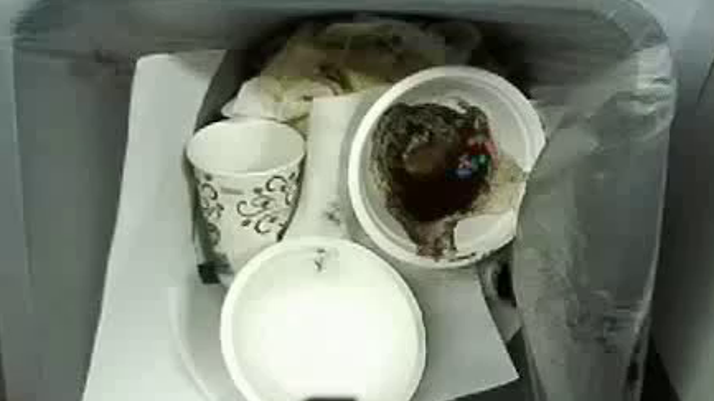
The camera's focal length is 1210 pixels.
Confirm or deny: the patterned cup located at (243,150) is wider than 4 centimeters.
yep

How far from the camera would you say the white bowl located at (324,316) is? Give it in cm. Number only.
93.0

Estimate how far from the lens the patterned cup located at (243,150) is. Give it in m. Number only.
0.907

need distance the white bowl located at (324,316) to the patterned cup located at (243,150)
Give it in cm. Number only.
13.8

